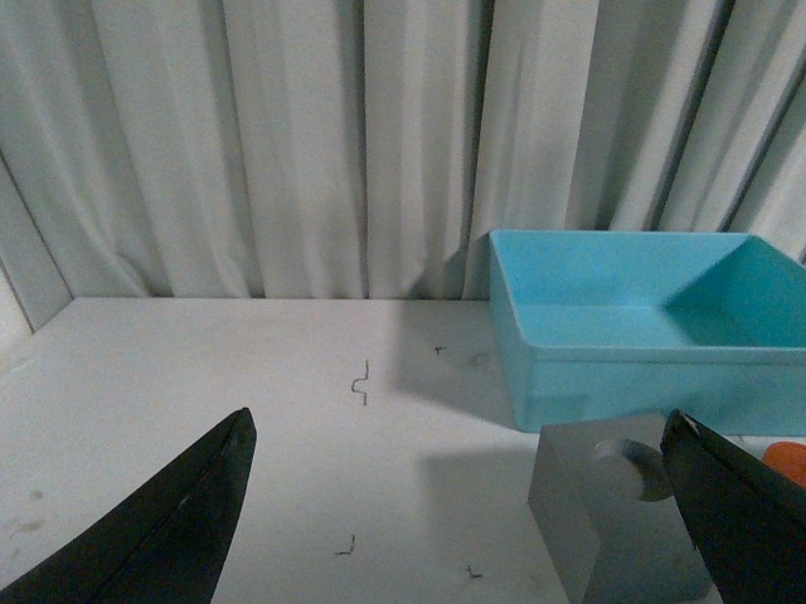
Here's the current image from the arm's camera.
**Robot self-check: advance 40 cm in gripper direction; still short of the blue box near (630, 365)? Return a boolean.**
False

**Point to the round-recess cube, then give the depth in cm.**
(605, 522), 28 cm

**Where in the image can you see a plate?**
No plate in view.

